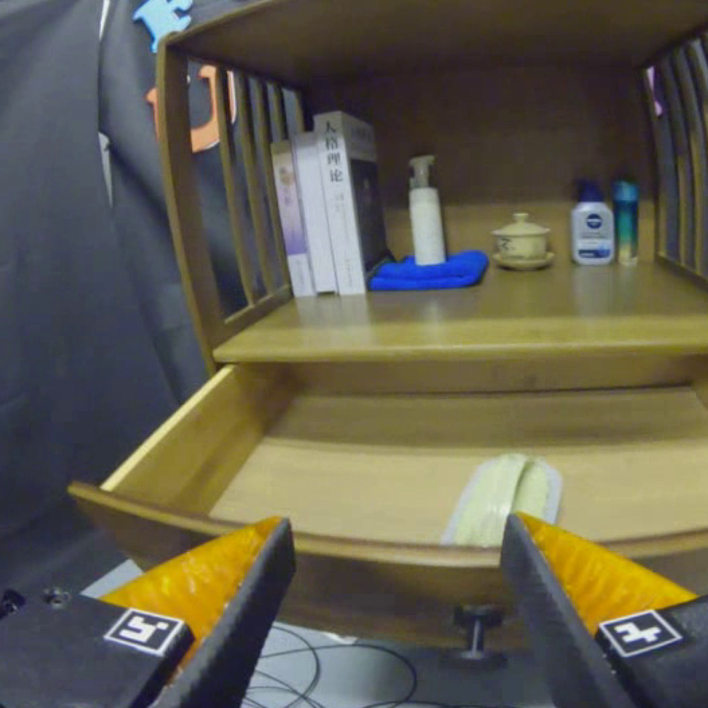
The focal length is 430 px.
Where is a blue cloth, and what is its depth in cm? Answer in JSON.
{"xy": [457, 270], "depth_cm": 52.9}
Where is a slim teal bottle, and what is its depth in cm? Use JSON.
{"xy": [625, 187], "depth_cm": 51.0}
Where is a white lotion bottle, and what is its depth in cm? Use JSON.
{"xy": [422, 194], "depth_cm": 55.6}
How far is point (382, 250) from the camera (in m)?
0.608
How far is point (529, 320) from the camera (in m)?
0.387
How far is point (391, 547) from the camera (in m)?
0.154
